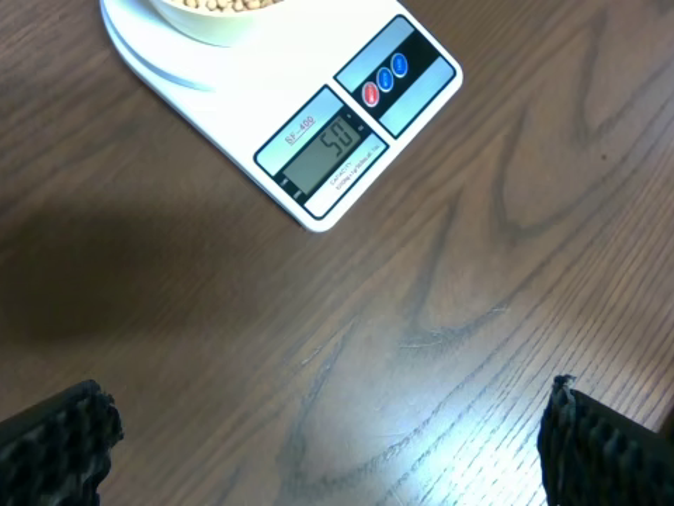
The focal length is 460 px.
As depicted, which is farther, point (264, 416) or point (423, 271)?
point (423, 271)

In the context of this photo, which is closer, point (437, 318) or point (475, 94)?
point (437, 318)

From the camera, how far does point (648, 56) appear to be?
1.137 ft

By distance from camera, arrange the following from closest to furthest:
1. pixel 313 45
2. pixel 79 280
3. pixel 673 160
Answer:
pixel 79 280, pixel 313 45, pixel 673 160

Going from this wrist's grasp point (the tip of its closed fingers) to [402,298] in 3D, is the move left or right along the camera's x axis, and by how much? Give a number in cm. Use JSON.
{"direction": "right", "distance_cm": 4.3}

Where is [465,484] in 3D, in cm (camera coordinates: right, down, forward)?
(7.7, 13.8, 27.1)

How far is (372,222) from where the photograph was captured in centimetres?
29.3

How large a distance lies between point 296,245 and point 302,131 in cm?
6.9

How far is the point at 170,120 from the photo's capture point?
0.287m

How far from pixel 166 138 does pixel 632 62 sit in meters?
0.343

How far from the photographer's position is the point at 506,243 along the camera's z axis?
0.303 metres

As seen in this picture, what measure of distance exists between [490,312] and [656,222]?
0.471ft

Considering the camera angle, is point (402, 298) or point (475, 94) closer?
point (402, 298)

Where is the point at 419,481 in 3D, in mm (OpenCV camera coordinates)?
(48, 135, 268)

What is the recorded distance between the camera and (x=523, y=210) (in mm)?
309

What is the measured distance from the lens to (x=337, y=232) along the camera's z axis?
0.946 ft

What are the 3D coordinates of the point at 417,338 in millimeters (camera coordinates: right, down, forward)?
(50, 53, 283)

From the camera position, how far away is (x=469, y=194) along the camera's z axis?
305 millimetres

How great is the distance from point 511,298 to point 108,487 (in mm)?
262

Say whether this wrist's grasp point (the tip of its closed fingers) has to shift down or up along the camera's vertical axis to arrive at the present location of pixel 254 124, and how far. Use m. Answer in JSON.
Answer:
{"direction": "up", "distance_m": 0.110}

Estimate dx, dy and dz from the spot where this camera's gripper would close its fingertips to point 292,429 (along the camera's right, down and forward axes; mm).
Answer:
(-24, 68, 168)

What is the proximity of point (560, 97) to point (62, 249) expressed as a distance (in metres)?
0.347

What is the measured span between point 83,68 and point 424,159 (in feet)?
0.744

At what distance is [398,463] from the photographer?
0.880ft

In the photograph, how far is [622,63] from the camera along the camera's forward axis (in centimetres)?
34.2

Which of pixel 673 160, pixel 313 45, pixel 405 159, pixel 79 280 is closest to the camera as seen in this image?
pixel 79 280

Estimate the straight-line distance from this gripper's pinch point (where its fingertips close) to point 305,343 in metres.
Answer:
0.180
